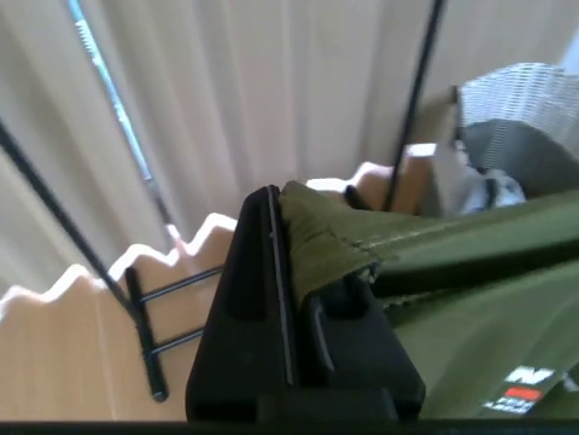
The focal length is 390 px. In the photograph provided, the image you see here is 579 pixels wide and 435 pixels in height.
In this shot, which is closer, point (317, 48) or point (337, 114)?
point (317, 48)

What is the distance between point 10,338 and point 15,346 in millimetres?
30

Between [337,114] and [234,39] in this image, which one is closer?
[234,39]

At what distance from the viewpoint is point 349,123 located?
1.121m

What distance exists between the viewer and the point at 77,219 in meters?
0.962

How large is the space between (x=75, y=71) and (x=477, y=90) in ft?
2.857

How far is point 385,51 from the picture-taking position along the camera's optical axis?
38.40 inches

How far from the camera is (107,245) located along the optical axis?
43.05 inches

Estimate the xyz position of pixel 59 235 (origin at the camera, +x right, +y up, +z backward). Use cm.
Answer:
(-61.7, -4.6, -99.7)

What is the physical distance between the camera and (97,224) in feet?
3.358

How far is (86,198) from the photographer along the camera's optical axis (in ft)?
3.120

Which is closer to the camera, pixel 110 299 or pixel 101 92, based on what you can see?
pixel 101 92

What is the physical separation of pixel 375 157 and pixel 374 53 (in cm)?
38.9

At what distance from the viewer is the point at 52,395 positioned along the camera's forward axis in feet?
3.116

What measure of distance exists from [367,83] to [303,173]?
0.306m

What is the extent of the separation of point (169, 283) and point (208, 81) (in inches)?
24.07

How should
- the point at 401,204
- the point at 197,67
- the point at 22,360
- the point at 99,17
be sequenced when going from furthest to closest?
1. the point at 401,204
2. the point at 22,360
3. the point at 197,67
4. the point at 99,17

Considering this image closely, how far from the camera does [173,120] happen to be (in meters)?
0.884

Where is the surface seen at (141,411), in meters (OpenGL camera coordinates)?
(-0.362, -0.473, -0.929)

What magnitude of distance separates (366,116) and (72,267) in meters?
0.963

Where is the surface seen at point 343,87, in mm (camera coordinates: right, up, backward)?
(131, 329, -1013)

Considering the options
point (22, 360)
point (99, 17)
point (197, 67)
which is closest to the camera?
point (99, 17)

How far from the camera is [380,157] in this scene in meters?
1.303
